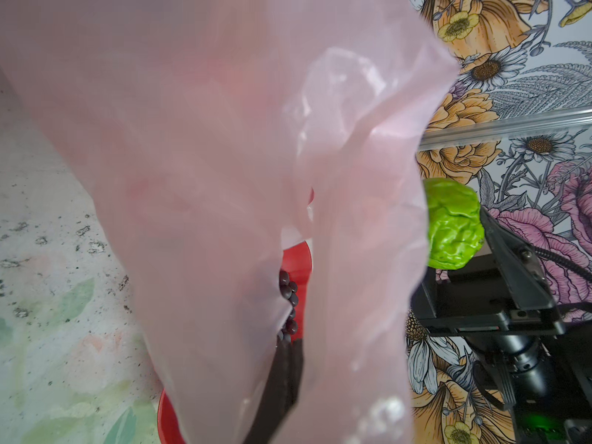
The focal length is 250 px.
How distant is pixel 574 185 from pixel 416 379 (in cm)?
59.9

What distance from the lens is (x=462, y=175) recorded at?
0.75m

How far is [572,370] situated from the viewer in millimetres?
223

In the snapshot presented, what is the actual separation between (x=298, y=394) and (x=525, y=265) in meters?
0.23

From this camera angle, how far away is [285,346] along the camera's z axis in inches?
3.44

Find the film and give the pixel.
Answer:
(196, 154)

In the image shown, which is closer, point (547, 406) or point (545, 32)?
point (547, 406)

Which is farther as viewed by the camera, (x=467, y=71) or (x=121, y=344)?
(x=467, y=71)

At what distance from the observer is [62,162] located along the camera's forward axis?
7.25 inches

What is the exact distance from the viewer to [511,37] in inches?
19.30

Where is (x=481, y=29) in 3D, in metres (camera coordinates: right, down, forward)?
(0.366, -0.354, 0.484)

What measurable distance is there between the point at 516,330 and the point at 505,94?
65.8cm

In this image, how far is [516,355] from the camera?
22.9 cm

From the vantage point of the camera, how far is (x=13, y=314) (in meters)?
0.17

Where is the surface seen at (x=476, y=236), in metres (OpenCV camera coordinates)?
(0.133, 0.010, 0.185)

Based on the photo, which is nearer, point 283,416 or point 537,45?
point 283,416

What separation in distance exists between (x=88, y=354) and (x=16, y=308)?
6.0cm

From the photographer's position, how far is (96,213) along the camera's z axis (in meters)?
0.20
